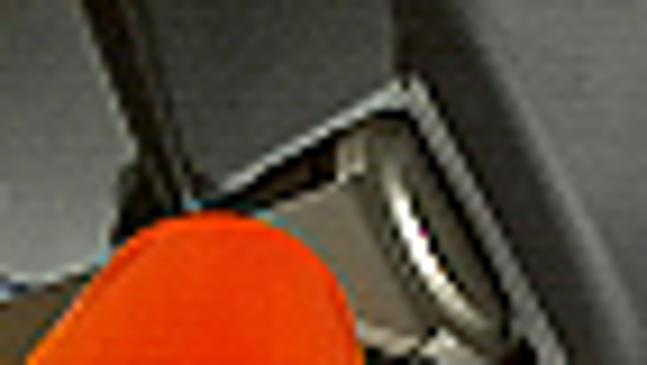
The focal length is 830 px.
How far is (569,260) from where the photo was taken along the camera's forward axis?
378 mm

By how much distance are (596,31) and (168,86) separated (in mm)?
273

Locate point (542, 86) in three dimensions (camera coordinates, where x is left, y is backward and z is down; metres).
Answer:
(-0.099, -0.392, -0.044)

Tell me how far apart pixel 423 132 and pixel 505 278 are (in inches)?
2.93

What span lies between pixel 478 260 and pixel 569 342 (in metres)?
0.055

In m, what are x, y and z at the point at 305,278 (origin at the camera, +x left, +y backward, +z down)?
(0.003, -0.147, 0.017)

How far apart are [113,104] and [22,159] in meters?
0.097

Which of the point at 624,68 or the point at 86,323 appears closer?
the point at 86,323

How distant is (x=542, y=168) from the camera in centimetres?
38.4

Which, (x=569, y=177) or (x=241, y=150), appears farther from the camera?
(x=241, y=150)

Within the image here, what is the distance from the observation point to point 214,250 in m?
0.146

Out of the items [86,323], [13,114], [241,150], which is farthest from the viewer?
[13,114]

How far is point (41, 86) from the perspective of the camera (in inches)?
21.87

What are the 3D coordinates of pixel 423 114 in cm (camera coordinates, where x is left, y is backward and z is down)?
(-4.4, -37.6, -3.0)

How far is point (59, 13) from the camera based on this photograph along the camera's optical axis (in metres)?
0.542

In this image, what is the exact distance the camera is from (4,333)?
197 millimetres

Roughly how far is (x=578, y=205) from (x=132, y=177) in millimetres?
273

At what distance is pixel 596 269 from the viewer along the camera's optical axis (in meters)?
0.379

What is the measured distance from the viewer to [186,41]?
534 mm

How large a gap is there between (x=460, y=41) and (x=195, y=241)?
0.280 metres

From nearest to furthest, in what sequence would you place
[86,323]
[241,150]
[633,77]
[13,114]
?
1. [86,323]
2. [633,77]
3. [241,150]
4. [13,114]

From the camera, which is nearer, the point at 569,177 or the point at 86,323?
the point at 86,323

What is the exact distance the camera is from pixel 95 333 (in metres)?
0.118
